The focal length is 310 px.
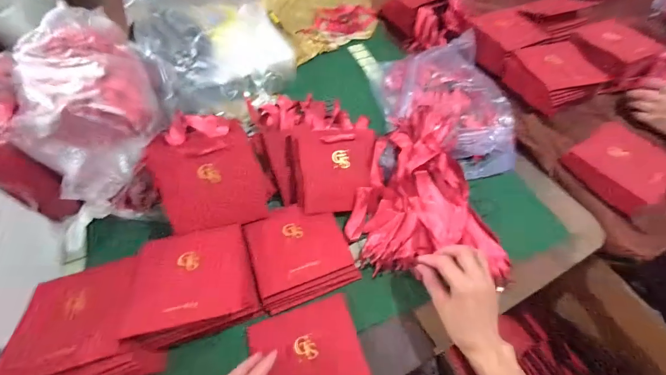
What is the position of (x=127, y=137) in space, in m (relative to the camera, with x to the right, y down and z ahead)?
(-0.296, -0.072, 0.441)

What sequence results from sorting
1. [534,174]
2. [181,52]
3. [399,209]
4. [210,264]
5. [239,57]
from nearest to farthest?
[210,264], [399,209], [534,174], [181,52], [239,57]

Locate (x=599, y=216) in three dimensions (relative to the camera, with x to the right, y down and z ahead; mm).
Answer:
(446, 48, 512)

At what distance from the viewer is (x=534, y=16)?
30.63 inches

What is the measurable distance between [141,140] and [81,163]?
0.300 ft

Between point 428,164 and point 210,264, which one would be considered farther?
point 428,164

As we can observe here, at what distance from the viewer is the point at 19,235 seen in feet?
1.44

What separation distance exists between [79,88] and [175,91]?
202 mm

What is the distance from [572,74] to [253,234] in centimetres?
76.6

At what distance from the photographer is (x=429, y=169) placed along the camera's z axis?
509 mm

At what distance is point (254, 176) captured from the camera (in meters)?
0.50

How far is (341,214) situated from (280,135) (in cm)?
18.4

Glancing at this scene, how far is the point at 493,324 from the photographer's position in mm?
371

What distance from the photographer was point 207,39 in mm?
693

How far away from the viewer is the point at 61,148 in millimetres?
365

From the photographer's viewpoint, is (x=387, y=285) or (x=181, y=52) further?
(x=181, y=52)

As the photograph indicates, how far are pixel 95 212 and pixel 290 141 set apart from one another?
1.145ft

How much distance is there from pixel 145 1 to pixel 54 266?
6.497ft

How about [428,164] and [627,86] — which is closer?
[428,164]

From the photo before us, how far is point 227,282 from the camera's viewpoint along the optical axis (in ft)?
1.37

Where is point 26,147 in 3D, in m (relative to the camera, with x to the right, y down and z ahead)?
(-0.393, -0.051, 0.393)

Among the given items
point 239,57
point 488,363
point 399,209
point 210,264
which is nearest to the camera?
point 488,363

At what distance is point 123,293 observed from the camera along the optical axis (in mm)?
395
